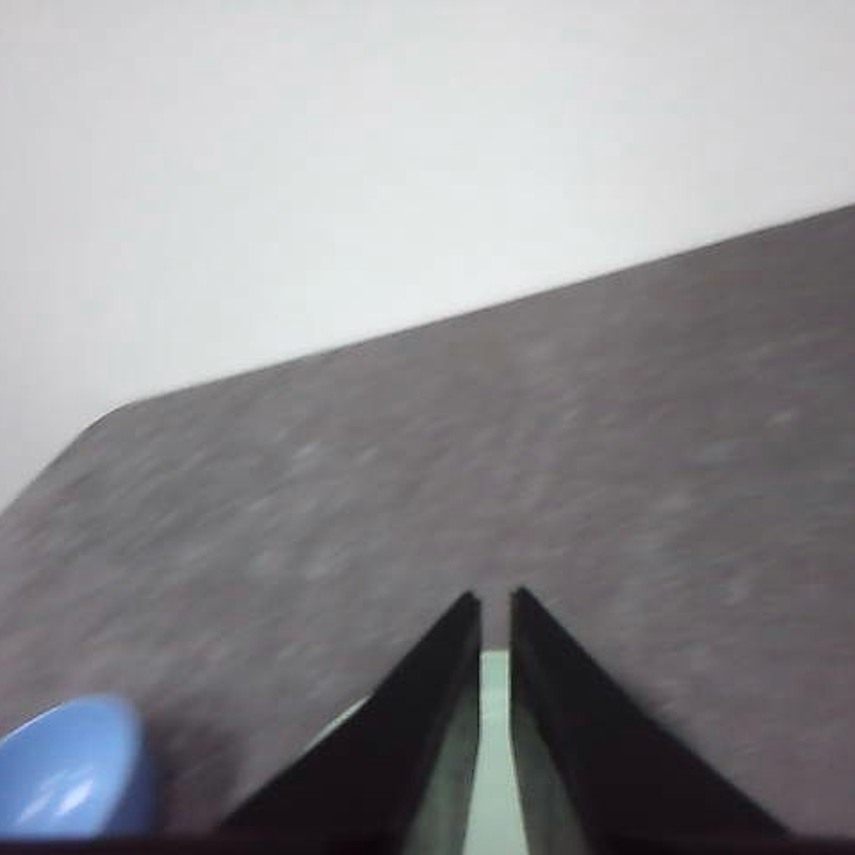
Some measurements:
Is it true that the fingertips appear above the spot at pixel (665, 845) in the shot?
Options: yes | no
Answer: yes
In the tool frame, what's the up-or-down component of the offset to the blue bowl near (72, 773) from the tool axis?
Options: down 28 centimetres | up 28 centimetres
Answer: down 28 centimetres
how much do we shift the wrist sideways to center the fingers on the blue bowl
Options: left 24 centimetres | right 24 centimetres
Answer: left 24 centimetres
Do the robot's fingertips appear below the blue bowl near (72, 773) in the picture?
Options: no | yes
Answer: no
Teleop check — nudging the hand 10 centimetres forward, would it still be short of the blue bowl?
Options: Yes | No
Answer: Yes
